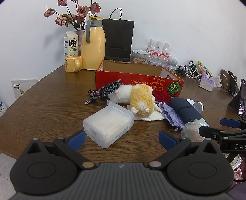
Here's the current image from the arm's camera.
Depth of the yellow mug @ (73, 64) from the viewer? Answer in mm. Leave out the unit.
530

Need the closer of the frosted plastic container @ (108, 124) and the open red cardboard box @ (138, 80) to the camera.
frosted plastic container

How far is it from the yellow thermos @ (94, 44) over to the surface at (99, 13)? Answer in mm. Leave out the unit.
356

